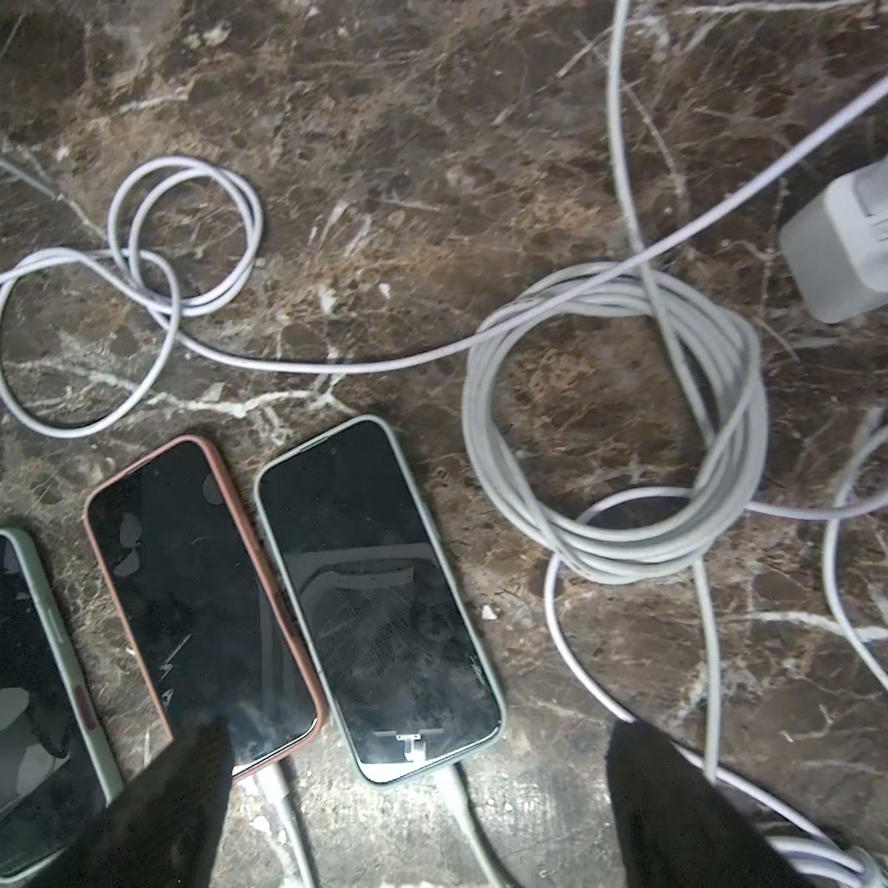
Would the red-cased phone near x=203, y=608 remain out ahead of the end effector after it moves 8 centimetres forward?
yes
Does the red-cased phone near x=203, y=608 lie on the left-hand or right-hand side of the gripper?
left
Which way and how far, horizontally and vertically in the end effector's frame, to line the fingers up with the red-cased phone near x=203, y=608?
left by 10.2 centimetres, down by 8.1 centimetres
